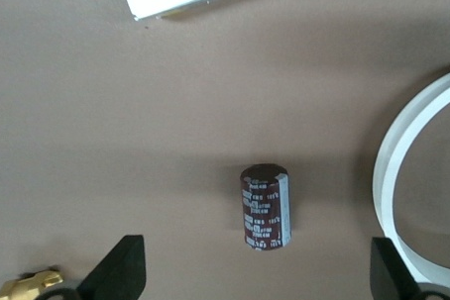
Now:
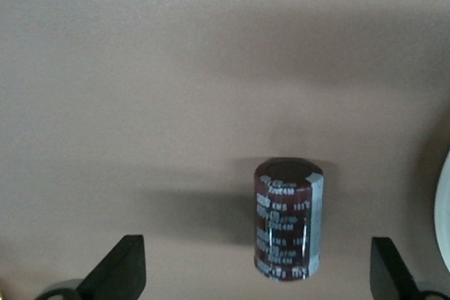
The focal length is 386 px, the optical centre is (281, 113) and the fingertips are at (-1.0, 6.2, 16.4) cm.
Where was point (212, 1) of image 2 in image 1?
[204, 59]
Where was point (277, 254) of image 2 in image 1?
[258, 231]
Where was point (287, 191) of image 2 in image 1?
[262, 186]
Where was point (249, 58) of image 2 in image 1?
[232, 96]
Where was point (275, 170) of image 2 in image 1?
[253, 173]
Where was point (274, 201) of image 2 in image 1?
[254, 193]
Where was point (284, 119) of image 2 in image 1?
[260, 137]
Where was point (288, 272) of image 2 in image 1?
[268, 243]
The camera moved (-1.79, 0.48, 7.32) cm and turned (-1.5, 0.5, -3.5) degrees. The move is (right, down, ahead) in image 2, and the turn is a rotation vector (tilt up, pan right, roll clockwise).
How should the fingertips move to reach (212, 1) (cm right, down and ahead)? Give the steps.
In image 1: (204, 59)
Lens distortion: small
Corrected for the turn = (204, 59) rotated by (1.5, -0.5, 3.5) degrees = (204, 44)
Parallax in y = 44 - 1 = 43 px
Pixels from centre = 44 - 113 = -69 px
Depth = (focal length * move down - pixels from centre * move ahead) / parallax = (386 * 0.48 - (-69) * 7.32) / 43 = (185.28 - (-505.08)) / 43 = 690.36 / 43 = 16.1 cm
Right of the camera = (x - centre x) * depth / focal length = (212 - 281) * 16.1 / 386 = -2.9 cm
Down from the camera = (y - centre y) * depth / focal length = (1 - 113) * 16.1 / 386 = -4.7 cm
From the fingertips = (right, down, depth) - fingertips = (-2.9, -4.7, 16.1) - (-1.0, 6.2, 16.4) = (-1.9, -10.9, -0.3) cm
If I closed now, would that point be between the fingertips? no
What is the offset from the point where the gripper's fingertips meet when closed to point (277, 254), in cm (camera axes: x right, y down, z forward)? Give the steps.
In image 1: (258, 231)
Lens distortion: small
Corrected for the turn = (258, 231) rotated by (1.5, -0.5, 3.5) degrees = (248, 218)
Parallax in y = 218 - 254 = -36 px
Pixels from centre = 218 - 113 = 105 px
Depth = (focal length * move down - pixels from centre * move ahead) / parallax = (386 * 0.48 - 105 * 7.32) / (-36) = (185.28 - 768.6) / (-36) = -583.32 / (-36) = 16.2 cm
Right of the camera = (x - centre x) * depth / focal length = (277 - 281) * 16.2 / 386 = -0.2 cm
Down from the camera = (y - centre y) * depth / focal length = (254 - 113) * 16.2 / 386 = 5.9 cm
From the fingertips = (right, down, depth) - fingertips = (-0.2, 5.9, 16.2) - (-1.0, 6.2, 16.4) = (0.8, -0.3, -0.2) cm
If I closed now, would that point be between the fingertips? yes
